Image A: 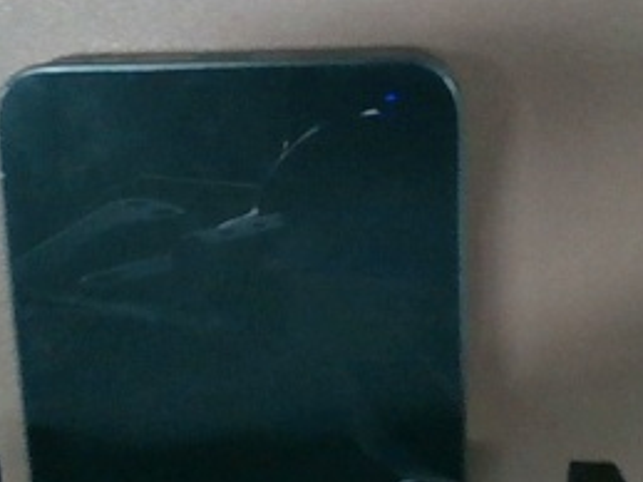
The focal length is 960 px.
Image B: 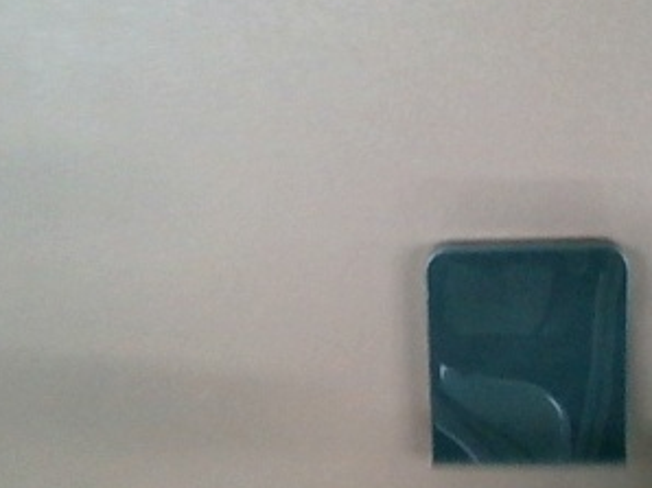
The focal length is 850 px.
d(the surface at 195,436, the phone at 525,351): 13.5cm
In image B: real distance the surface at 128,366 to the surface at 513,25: 19.6cm
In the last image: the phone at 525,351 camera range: 30.8cm
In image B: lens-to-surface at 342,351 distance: 32.5cm
